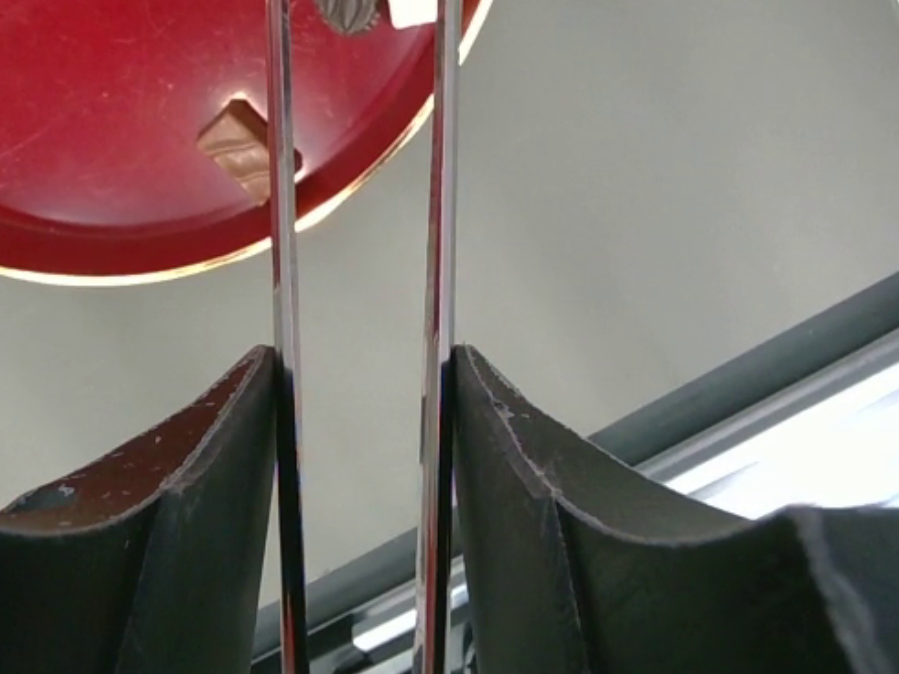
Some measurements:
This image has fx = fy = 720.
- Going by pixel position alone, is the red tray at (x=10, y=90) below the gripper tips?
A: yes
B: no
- B
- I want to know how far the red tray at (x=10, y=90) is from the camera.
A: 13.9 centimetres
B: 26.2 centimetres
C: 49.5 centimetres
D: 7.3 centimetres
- B
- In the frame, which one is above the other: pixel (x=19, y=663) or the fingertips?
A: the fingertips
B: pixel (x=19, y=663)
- A
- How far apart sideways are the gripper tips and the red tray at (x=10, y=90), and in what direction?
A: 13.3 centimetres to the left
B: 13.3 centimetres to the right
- A
